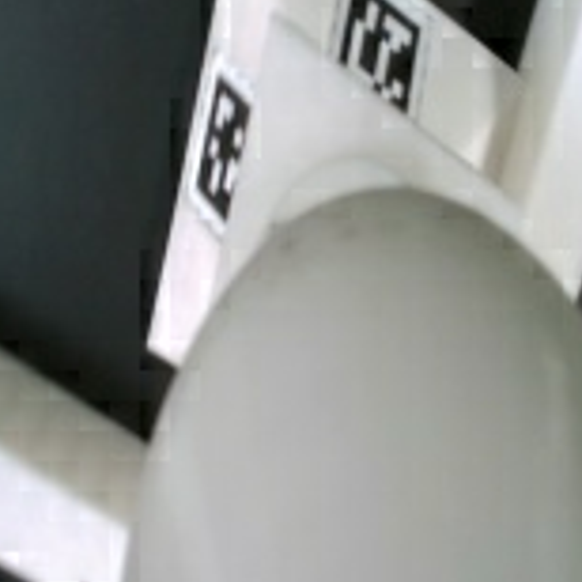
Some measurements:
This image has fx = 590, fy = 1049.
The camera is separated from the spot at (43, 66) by 0.18 m.
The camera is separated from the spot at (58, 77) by 0.18 m.
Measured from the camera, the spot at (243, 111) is 0.16 m away.
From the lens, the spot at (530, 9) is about 0.17 m away.
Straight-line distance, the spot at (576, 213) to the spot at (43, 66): 0.15 m.
